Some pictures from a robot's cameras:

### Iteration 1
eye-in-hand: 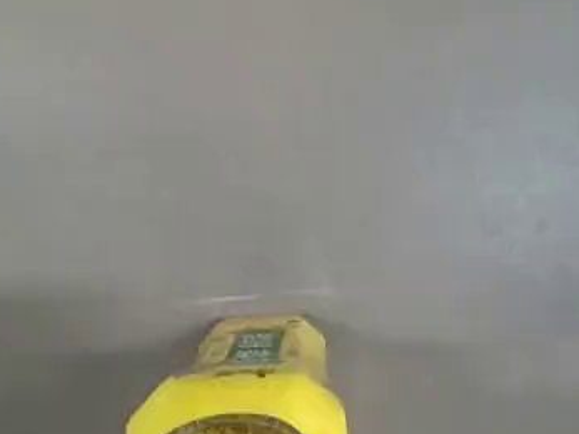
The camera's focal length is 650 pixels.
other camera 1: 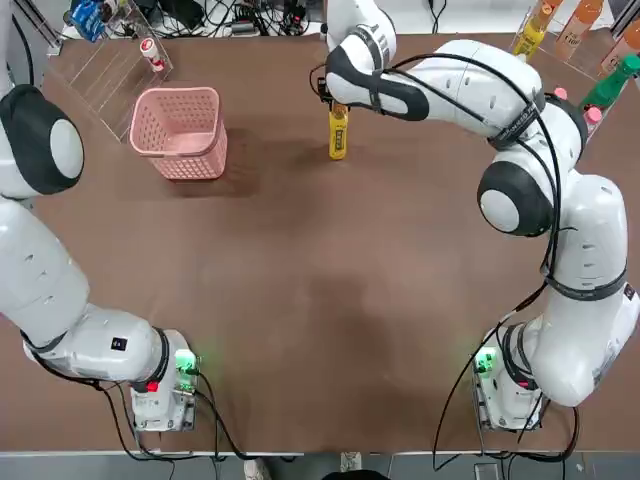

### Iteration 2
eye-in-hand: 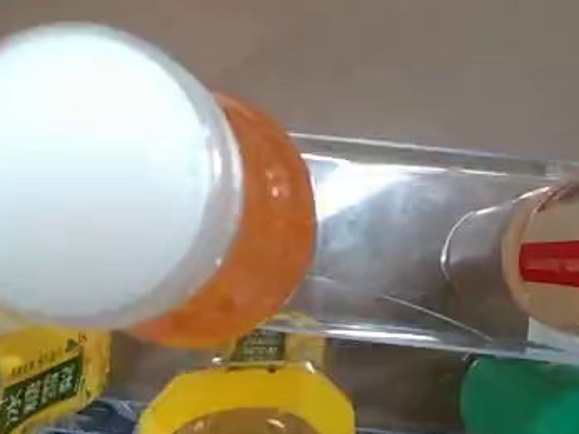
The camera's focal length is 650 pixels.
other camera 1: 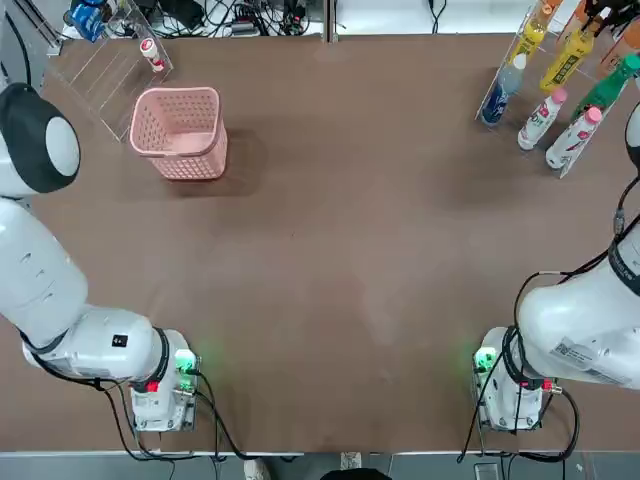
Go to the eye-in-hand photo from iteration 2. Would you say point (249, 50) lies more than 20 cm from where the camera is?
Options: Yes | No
Yes
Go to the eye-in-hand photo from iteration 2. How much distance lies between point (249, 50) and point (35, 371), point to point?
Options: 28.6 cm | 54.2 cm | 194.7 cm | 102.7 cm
28.6 cm
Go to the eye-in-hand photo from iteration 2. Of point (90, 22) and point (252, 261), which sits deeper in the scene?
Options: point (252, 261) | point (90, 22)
point (90, 22)
